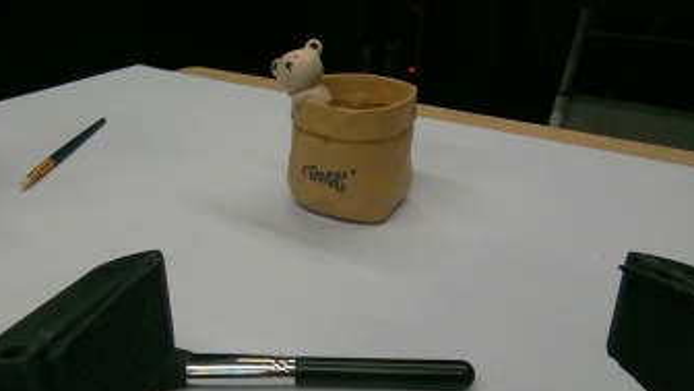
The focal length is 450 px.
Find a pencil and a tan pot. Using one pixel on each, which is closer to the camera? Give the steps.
Pencil: at (67, 149), depth: about 39.8 cm
Tan pot: at (350, 166), depth: about 26.7 cm
Depths: 26.7 < 39.8
Closer to the camera: tan pot
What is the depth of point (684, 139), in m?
1.374
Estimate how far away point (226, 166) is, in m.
0.372
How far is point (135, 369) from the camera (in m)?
0.072
